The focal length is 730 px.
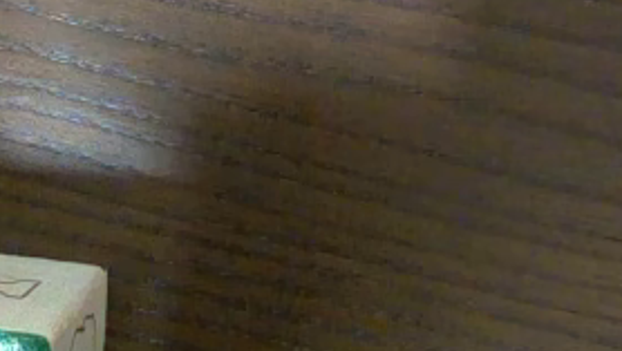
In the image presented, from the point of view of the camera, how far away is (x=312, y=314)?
0.326 ft

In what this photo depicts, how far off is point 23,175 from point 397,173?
0.164ft

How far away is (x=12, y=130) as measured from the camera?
0.306ft

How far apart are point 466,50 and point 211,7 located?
0.107 ft

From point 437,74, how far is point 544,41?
0.013 m

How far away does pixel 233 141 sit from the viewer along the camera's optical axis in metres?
0.096

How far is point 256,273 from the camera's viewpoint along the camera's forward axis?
9.8 cm

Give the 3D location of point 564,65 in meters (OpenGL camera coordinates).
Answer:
(0.031, 0.013, -0.099)

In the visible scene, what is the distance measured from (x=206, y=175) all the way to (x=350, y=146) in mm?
19

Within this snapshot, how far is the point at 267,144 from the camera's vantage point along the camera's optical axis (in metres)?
0.097

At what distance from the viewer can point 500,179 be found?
100mm

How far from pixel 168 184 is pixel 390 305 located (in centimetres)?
3.4

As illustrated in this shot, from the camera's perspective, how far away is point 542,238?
0.331ft

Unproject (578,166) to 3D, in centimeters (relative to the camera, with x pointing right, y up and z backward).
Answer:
(3.3, 0.1, -10.0)

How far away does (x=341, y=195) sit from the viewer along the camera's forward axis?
98 mm

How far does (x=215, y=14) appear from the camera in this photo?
9.4cm

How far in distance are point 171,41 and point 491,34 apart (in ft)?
0.132

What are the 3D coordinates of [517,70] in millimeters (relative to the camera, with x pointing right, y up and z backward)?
(25, 13, -99)
